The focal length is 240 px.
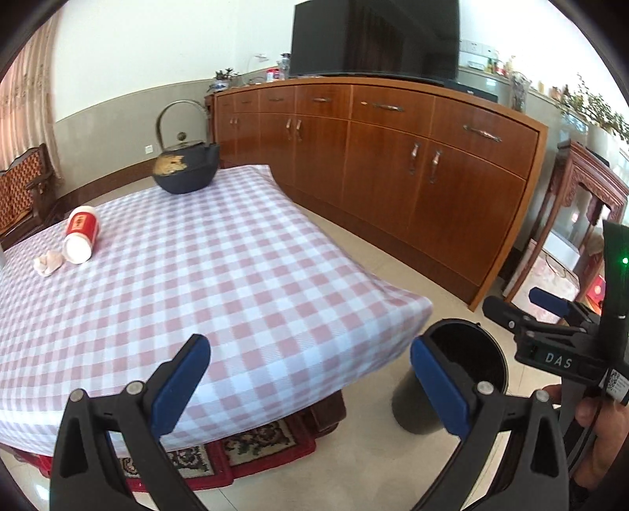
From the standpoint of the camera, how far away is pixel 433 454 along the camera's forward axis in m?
0.410

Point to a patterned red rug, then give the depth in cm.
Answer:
(235, 448), 36.4 cm

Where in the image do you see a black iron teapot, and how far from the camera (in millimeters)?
[184,165], 367 millimeters

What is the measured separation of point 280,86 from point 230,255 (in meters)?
1.316

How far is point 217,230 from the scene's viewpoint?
0.309 metres

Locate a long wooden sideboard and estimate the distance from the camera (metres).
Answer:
[393, 157], 0.835 metres

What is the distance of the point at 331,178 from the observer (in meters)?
1.135

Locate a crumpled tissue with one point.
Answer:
(48,262)

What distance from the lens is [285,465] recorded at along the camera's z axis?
1.353 ft

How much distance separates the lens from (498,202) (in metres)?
0.588

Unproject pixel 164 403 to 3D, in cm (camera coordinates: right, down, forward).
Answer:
(-4.8, 4.6, 6.1)

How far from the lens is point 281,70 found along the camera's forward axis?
4.516 ft

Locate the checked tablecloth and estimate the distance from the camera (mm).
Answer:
[220, 275], 238 mm

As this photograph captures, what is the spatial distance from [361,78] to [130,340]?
109.5 centimetres

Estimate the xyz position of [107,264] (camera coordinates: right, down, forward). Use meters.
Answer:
(-0.272, -0.004, 0.245)

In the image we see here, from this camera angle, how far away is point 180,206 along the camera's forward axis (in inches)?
14.66

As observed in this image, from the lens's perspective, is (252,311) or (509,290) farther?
(509,290)

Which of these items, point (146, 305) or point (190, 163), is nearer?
point (146, 305)

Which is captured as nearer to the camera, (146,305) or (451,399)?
(451,399)

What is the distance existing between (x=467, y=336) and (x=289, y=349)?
1.661ft

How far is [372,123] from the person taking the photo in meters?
0.830

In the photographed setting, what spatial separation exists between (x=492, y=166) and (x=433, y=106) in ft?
0.942
